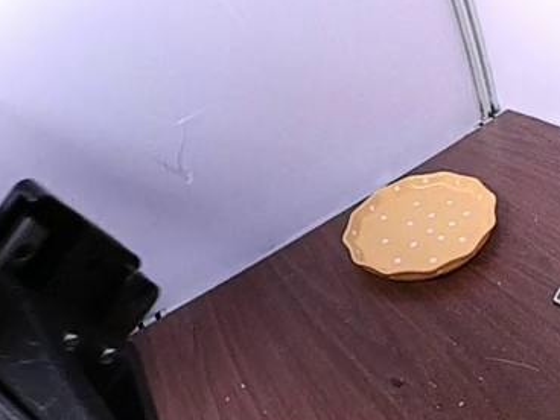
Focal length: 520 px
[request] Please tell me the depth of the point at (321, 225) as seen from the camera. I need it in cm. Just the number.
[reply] 73.6
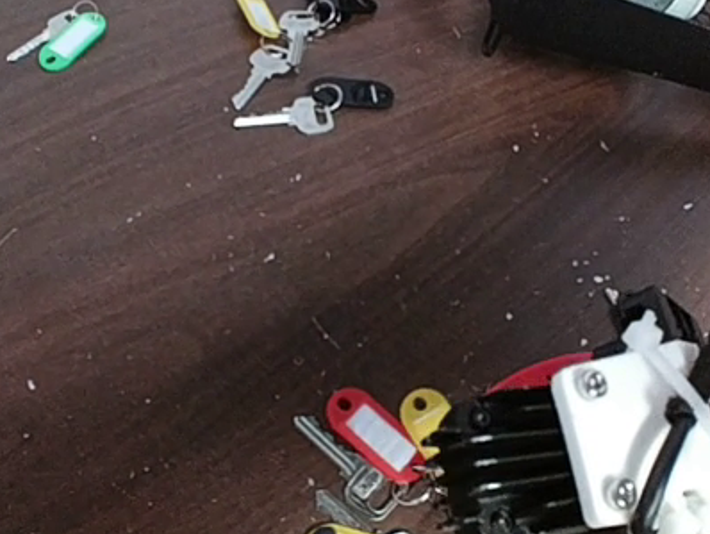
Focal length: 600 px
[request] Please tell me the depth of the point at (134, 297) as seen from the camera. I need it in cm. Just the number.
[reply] 25.4
